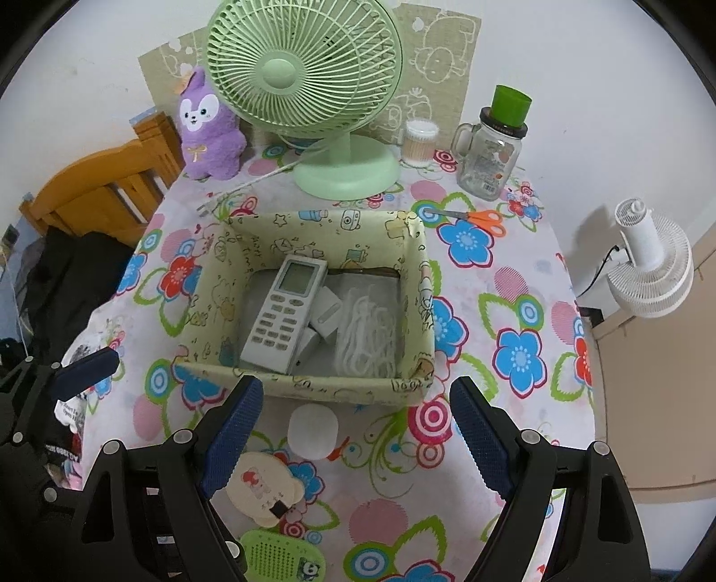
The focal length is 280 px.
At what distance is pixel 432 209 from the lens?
0.377 metres

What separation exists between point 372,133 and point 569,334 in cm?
47.2

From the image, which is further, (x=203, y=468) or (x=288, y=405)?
(x=288, y=405)

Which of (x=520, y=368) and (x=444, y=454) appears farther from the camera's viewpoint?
(x=520, y=368)

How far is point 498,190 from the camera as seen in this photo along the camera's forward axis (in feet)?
1.178

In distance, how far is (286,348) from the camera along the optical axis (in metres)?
0.227

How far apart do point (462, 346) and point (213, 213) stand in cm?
41.0

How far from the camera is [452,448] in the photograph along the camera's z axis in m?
0.240

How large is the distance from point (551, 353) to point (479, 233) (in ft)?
0.635

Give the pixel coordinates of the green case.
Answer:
(281, 557)

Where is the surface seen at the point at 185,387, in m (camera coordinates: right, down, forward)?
(-0.200, 0.094, 0.267)

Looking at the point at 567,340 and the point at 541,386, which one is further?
the point at 567,340

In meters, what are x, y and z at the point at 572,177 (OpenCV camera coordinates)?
(0.502, -0.298, 0.439)

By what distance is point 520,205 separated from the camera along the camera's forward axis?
390mm

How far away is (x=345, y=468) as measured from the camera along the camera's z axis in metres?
0.235

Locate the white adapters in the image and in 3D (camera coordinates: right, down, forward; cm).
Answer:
(326, 308), at (-2.9, 0.2, 27.2)

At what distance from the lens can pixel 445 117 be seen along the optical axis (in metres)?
0.392

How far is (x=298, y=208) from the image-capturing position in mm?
380

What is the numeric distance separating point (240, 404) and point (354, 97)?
10.57 inches
